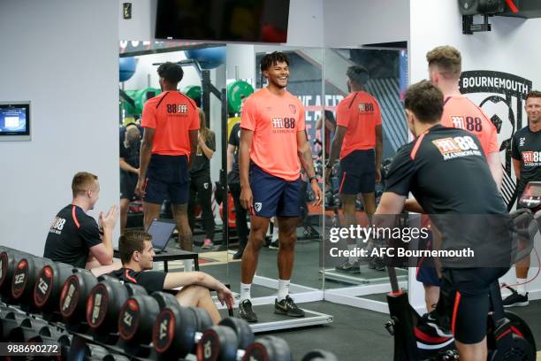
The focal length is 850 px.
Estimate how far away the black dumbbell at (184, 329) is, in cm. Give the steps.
Edges: (154, 324), (212, 324)
True size: about 21.7 cm
Size in pixels = 212 - 154 = 58 px
Distance = focal length * true size / size in pixels = 850 * 21.7 / 58 = 318.0 cm
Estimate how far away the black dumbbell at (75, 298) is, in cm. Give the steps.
Edges: (84, 270), (68, 324)
True size: about 24.6 cm
Size in pixels = sqrt((84 - 68)^2 + (324 - 270)^2) = 56 px
Distance = focal length * true size / size in pixels = 850 * 24.6 / 56 = 373.4 cm
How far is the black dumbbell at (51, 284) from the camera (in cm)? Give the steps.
Edges: (60, 262), (40, 310)
True size: about 24.0 cm
Size in pixels = sqrt((60 - 40)^2 + (310 - 262)^2) = 52 px
Distance = focal length * true size / size in pixels = 850 * 24.0 / 52 = 392.3 cm
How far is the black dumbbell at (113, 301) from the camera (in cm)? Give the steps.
Edges: (132, 284), (94, 331)
True size: about 25.4 cm
Size in pixels = sqrt((132 - 94)^2 + (331 - 284)^2) = 60 px
Distance = focal length * true size / size in pixels = 850 * 25.4 / 60 = 359.8 cm
